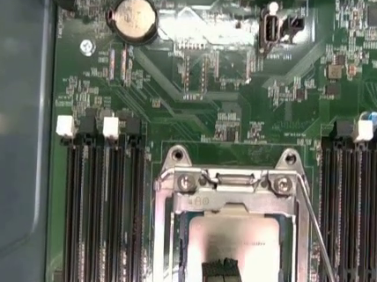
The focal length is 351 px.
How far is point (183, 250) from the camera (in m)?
0.166
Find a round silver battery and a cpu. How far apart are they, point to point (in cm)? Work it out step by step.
Round silver battery: pixel (137, 19), depth ~ 16.8 cm
Cpu: pixel (242, 237), depth ~ 16.4 cm
Offset in the image plane ~ 11.6 cm
Depth offset = 16.8 - 16.4 = 0.4 cm
Total distance = sqrt(offset in the image plane**2 + depth offset**2) = sqrt(11.6**2 + 0.4**2) = 11.6 cm
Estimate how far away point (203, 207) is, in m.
0.165
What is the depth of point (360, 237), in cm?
17.0
